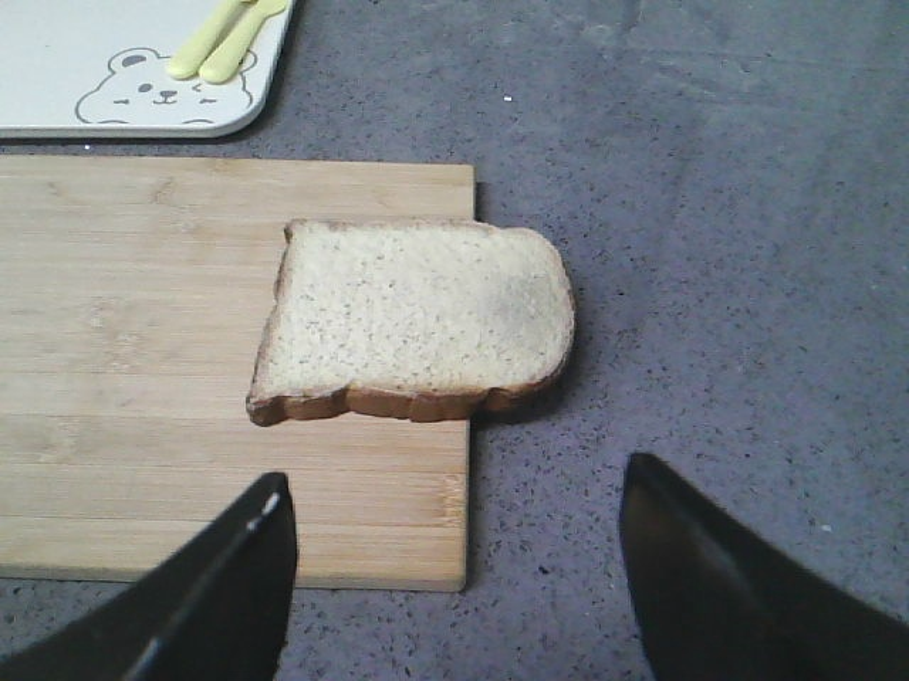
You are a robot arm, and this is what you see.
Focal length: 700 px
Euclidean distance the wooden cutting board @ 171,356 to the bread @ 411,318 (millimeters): 112
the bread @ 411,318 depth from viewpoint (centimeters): 31.1
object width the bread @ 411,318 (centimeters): 13.7
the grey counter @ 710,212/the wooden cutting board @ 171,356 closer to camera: wooden cutting board
